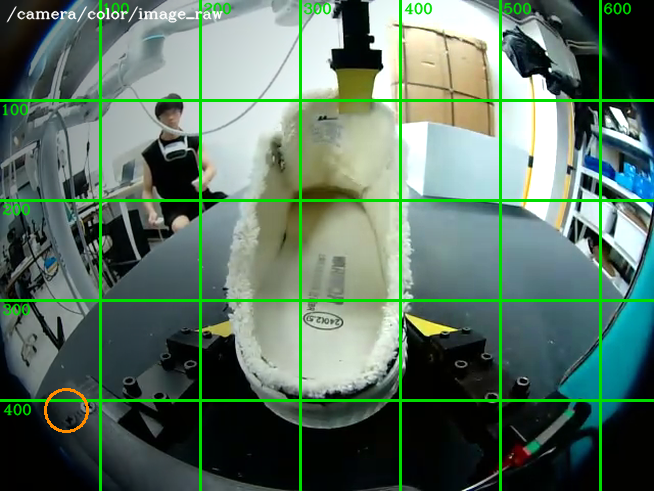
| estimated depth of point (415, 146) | 38cm |
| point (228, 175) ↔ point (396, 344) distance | 185cm |
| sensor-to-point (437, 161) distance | 34cm |
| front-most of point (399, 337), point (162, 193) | Point (399, 337) |
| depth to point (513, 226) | 25cm |
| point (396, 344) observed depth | 7cm |
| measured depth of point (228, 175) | 160cm |
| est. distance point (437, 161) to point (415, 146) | 7cm |
